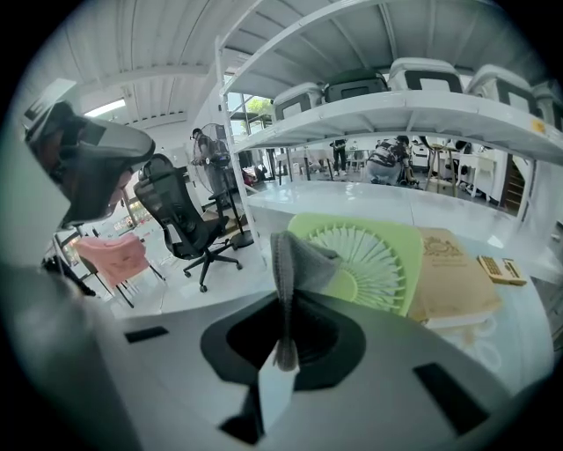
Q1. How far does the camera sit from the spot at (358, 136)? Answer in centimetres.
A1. 75.9 cm

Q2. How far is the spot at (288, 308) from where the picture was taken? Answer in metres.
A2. 0.089 m

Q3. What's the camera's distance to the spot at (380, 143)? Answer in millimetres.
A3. 1732 mm

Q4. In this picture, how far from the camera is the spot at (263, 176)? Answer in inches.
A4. 168.7 in

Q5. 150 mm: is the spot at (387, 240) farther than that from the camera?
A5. no

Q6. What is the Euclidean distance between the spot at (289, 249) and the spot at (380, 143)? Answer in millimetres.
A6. 2637 mm

